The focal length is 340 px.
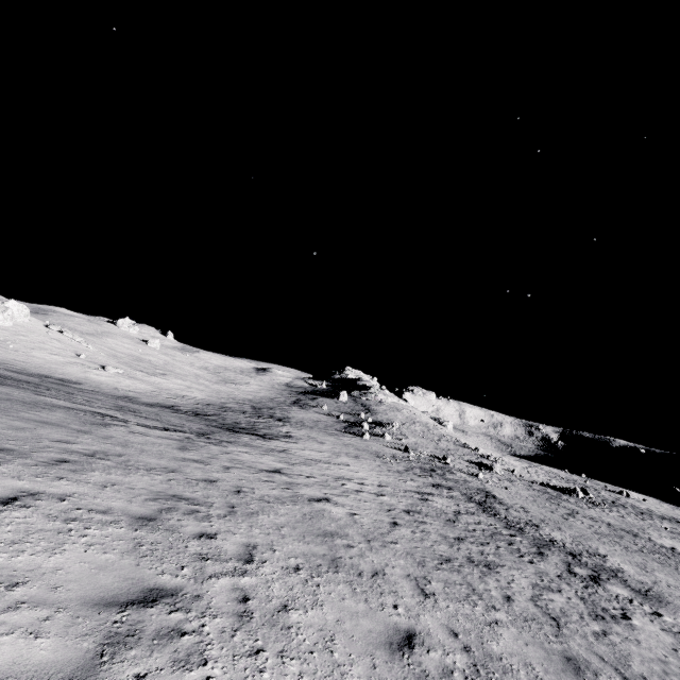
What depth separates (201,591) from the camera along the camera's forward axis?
5098 millimetres

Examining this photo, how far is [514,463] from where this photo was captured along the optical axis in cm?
6712

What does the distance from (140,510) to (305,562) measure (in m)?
3.63

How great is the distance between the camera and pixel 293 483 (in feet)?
46.1

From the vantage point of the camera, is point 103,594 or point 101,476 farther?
point 101,476

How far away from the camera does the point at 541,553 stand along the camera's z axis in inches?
612

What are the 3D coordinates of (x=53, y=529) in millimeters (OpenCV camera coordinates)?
(-4428, 2933, 5258)

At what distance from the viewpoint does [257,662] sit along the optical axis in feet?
13.5

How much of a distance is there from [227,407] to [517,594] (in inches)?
1660

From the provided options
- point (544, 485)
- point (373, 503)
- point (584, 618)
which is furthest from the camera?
point (544, 485)

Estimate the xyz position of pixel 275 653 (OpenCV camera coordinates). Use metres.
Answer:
(-0.83, 4.04, 4.38)

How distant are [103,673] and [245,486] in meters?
8.47

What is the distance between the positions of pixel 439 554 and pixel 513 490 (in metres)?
32.8

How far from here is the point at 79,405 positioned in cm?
1588

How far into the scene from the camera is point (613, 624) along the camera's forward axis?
9.84 m

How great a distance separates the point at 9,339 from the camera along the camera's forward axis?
121 ft

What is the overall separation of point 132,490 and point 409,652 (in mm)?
6593

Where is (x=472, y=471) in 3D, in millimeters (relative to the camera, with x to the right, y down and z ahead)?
(17690, 17548, 45469)

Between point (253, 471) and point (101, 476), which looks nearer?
point (101, 476)

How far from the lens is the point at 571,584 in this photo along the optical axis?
1227cm

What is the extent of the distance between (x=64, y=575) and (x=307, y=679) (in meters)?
3.36

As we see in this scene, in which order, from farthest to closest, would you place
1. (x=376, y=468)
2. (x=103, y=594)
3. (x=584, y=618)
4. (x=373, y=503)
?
(x=376, y=468) → (x=373, y=503) → (x=584, y=618) → (x=103, y=594)
